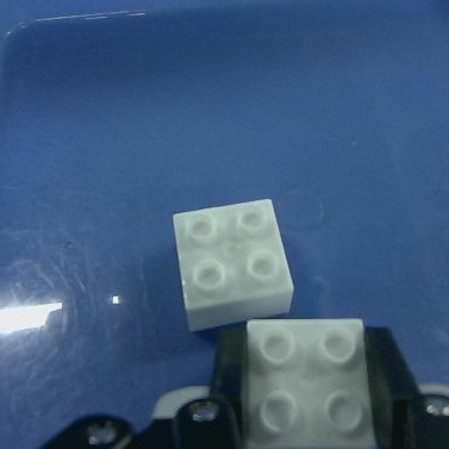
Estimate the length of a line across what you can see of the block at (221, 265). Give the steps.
True span: about 3.2 cm
Opposite edges: (181, 272), (285, 255)
Apparent span = sqrt((285 - 181)^2 + (272 - 255)^2) = 105 px
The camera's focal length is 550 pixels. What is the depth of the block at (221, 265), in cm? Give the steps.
Depth = focal length * true span / apparent span = 550 * 3.2 / 105 = 16.8 cm
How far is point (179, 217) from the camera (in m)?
0.175
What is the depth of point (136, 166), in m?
0.208
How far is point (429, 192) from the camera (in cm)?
20.6
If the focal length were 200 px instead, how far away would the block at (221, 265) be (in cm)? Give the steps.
Depth = focal length * true span / apparent span = 200 * 3.2 / 105 = 6.1 cm
